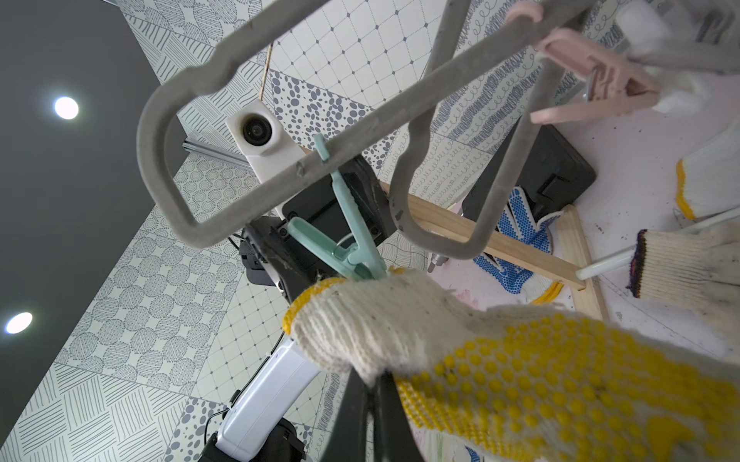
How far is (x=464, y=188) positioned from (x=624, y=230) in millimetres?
504

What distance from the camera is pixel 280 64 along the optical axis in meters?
0.595

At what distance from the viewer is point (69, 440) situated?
60.3cm

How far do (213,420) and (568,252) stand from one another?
82.7 cm

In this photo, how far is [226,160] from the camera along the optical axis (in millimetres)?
933

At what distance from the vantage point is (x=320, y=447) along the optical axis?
0.704 meters

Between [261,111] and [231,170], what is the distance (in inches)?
33.83

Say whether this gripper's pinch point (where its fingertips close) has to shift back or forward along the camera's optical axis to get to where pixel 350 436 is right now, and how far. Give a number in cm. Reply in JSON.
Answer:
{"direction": "back", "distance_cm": 3.3}

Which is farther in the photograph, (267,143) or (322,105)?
(322,105)

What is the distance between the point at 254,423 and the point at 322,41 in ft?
2.005

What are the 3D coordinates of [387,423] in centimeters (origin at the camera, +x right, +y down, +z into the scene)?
(0.5, 4.6, 6.5)

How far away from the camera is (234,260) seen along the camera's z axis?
2.702ft

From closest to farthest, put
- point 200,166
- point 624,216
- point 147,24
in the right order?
point 624,216, point 147,24, point 200,166

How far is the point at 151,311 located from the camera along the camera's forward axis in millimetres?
723

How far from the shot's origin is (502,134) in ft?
2.010

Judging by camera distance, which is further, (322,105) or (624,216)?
(322,105)

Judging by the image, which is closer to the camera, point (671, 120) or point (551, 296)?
point (671, 120)

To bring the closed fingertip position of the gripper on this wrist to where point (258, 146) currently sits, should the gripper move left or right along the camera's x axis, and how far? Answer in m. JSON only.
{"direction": "left", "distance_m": 0.082}

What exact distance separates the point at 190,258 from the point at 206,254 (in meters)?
0.043

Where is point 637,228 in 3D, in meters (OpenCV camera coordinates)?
(0.325, 0.003, 0.309)

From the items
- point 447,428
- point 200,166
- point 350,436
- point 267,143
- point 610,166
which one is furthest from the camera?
point 200,166

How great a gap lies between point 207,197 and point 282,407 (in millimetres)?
777

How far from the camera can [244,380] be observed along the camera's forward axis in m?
0.721

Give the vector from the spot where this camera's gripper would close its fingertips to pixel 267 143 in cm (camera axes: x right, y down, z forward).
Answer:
(-7.5, -10.8, 10.0)

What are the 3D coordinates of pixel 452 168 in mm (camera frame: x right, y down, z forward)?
(249, -156, 750)

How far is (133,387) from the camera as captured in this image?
26.00 inches

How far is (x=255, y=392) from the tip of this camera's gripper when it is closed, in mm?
273
